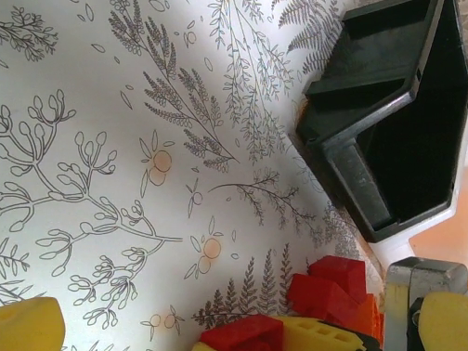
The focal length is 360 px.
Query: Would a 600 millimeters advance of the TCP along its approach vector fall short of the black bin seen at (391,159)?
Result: No
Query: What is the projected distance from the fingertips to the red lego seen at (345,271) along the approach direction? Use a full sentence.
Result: Only counting the approach direction, the red lego seen at (345,271) is forward of the fingertip plane by 132 millimeters.
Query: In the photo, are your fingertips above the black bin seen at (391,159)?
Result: No.
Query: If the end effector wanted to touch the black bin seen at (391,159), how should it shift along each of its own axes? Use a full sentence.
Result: It's 140 millimeters to the right, 55 millimeters down and 233 millimeters forward in the gripper's frame.
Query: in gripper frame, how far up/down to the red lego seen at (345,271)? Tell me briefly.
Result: Go 99 millimeters down.
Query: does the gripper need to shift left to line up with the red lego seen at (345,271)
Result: No
